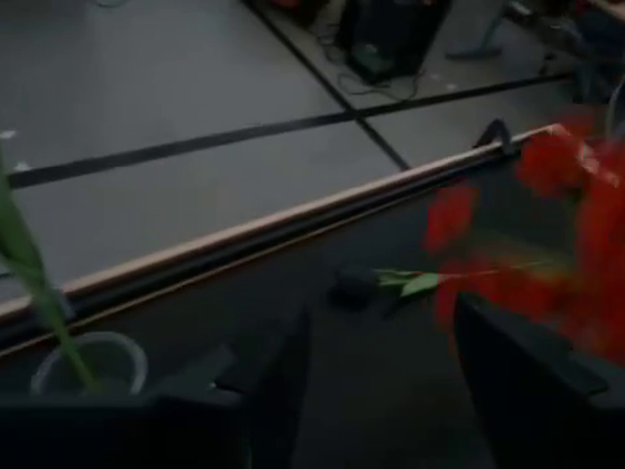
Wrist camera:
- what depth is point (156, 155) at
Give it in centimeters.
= 177.5
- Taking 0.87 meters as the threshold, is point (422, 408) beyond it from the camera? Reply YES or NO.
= NO
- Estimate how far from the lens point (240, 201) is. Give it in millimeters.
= 1718
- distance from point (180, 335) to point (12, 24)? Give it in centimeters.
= 235.8
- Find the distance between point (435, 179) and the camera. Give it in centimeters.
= 61.2
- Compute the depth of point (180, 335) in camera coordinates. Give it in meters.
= 0.389
